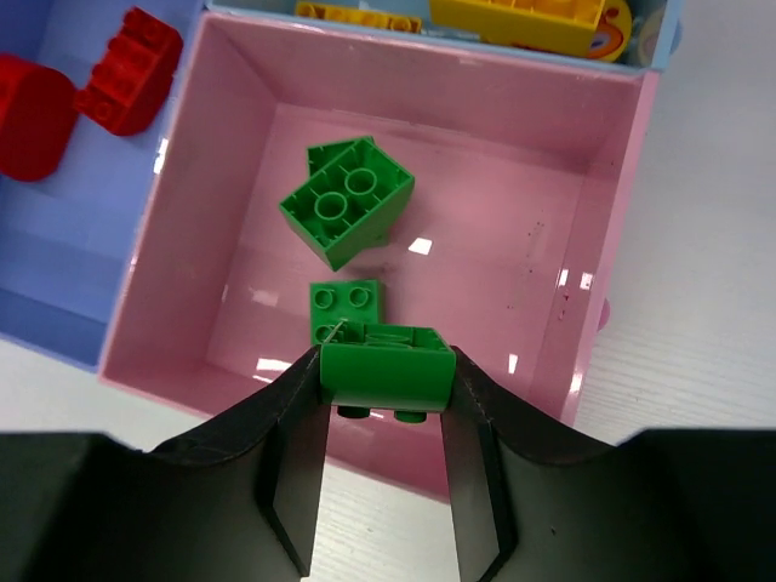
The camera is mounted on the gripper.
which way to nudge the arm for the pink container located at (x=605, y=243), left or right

right

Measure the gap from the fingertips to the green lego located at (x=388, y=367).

about 0.029 meters

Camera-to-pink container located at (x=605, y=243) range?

about 0.145 meters

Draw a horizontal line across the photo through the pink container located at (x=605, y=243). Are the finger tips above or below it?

below

